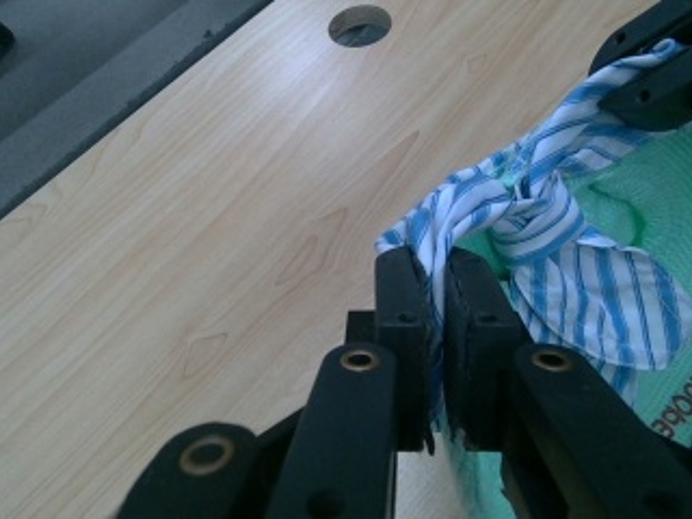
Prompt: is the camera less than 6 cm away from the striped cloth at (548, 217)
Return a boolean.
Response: false

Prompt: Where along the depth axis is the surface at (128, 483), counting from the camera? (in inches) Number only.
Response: 9.2

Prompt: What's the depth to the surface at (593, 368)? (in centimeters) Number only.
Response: 6.5

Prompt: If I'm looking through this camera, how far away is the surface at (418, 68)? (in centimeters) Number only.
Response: 32.6

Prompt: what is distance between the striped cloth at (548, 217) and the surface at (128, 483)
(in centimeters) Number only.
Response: 23.1

